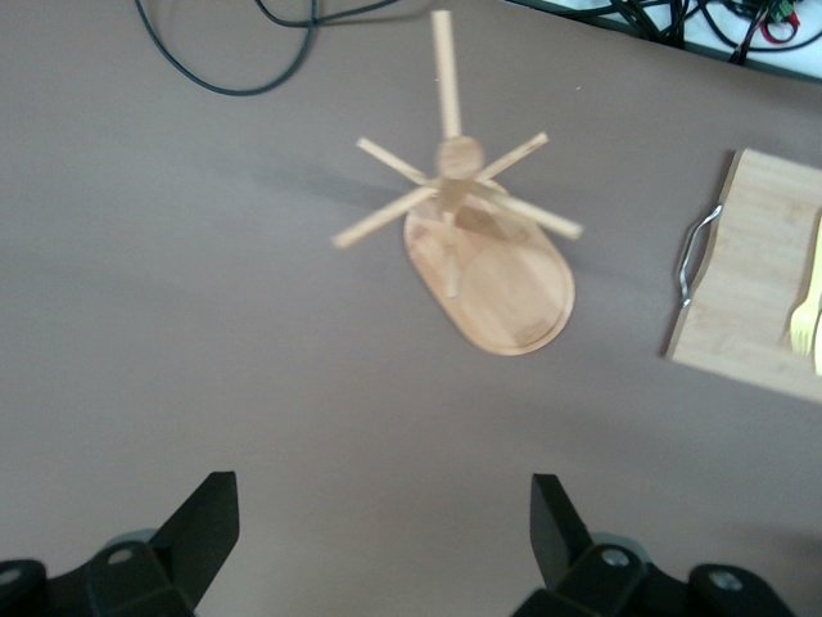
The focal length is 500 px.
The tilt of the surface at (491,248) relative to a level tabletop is 1°.
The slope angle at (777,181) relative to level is 1°.
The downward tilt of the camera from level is 85°.
